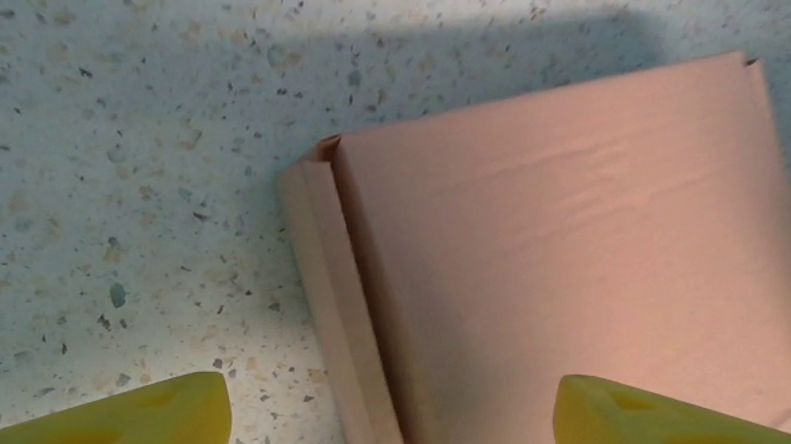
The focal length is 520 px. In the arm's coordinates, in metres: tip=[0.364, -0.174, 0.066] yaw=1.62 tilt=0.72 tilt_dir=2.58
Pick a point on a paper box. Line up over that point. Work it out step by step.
Paper box: at (605, 229)
Spot straight below the gripper: (358, 382)
Offset right in the image ≈ 0.066 m
Offset up in the image ≈ 0.033 m
Image right, in the arm's axes = (cos(yaw), sin(yaw)) = (cos(1.62), sin(1.62)) = (-0.049, 0.999)
Image up, in the arm's axes = (-sin(yaw), cos(yaw)) = (-0.999, -0.049)
Move = offset right × image right + offset up × image up = 0.066 × (-0.049, 0.999) + 0.033 × (-0.999, -0.049) = (-0.036, 0.064) m
Goal = tip + move = (0.364, -0.174) + (-0.036, 0.064) = (0.328, -0.110) m
Length of the move = √((-0.036)² + 0.064²) = 0.073 m
Lined up already (within 0.02 m)? 0.073 ≥ 0.02, so no
